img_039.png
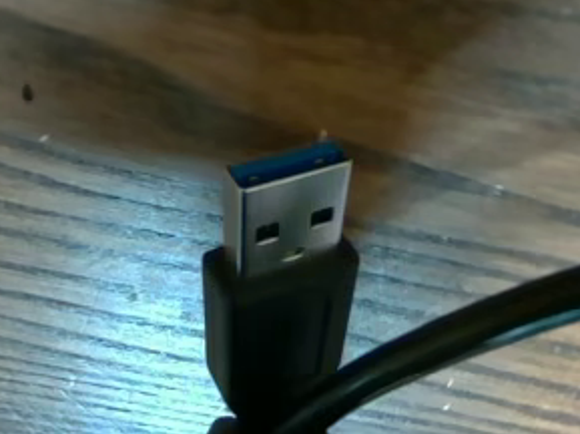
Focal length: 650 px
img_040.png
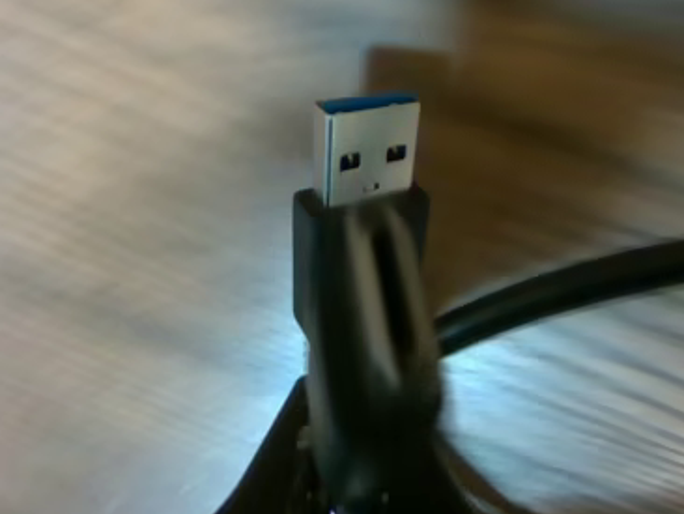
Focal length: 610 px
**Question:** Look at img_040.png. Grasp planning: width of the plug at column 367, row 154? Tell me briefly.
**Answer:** The breadth of the plug at column 367, row 154 is about 0.6 inches.

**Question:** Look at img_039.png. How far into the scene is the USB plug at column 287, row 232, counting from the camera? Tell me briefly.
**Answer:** From the lens, the USB plug at column 287, row 232 is about 3.1 inches away.

